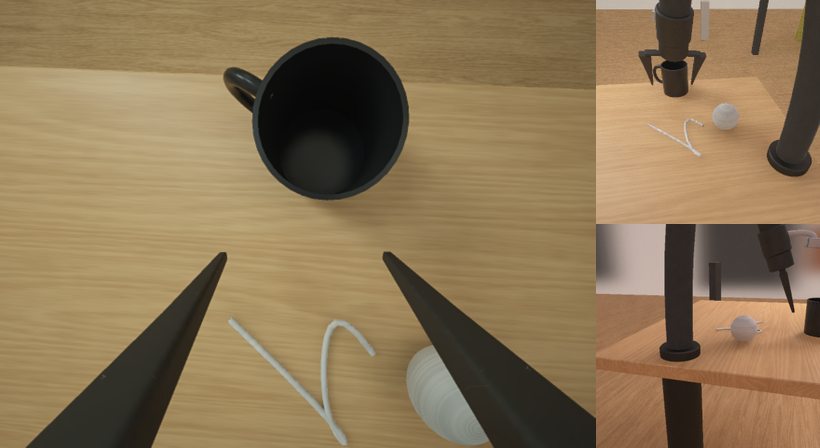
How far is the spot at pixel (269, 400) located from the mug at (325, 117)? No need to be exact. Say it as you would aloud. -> twenty-eight centimetres
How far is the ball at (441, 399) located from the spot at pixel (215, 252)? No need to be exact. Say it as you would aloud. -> twenty-two centimetres
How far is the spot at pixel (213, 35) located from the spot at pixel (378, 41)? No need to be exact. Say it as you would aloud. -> fifty-four centimetres
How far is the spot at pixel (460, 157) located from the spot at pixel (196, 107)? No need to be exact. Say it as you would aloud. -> twenty-four centimetres
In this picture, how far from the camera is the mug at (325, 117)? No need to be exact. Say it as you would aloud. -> twenty-one centimetres
